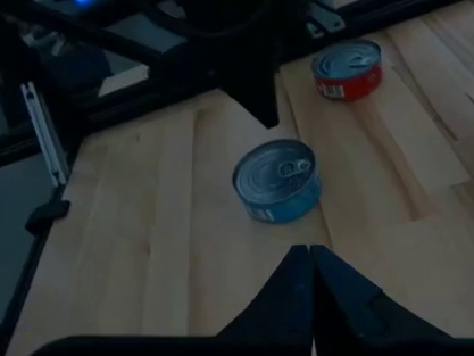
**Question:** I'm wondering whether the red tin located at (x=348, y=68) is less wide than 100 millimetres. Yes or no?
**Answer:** Yes.

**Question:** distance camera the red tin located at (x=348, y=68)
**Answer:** Around 0.442 metres.

